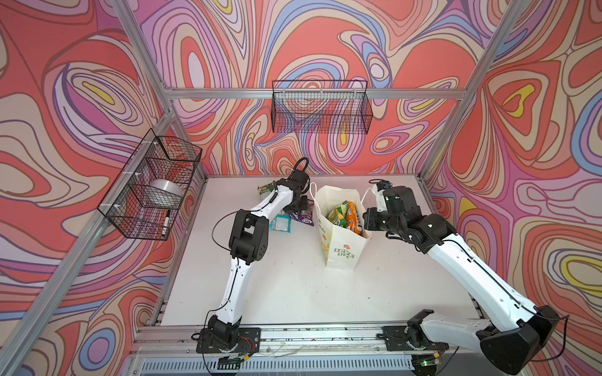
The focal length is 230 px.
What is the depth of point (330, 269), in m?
0.91
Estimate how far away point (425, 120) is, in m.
1.05
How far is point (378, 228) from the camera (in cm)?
66.9
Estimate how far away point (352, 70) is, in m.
0.89
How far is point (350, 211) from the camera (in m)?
0.87
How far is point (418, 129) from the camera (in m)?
1.07
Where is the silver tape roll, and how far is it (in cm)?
(167, 187), 74.7 cm
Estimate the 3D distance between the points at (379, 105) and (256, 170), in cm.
68.5
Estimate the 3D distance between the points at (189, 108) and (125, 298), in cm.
74.7
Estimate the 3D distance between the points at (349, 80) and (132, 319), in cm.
114.7
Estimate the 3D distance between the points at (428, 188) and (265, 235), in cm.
101.3
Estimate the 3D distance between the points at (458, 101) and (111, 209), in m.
1.28
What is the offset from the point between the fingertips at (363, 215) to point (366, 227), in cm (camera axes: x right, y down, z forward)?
-2.0, 2.8, -10.2
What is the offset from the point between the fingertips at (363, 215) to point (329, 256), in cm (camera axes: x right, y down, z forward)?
-10.4, 15.9, 8.3
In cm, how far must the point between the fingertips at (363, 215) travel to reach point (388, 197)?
20.8
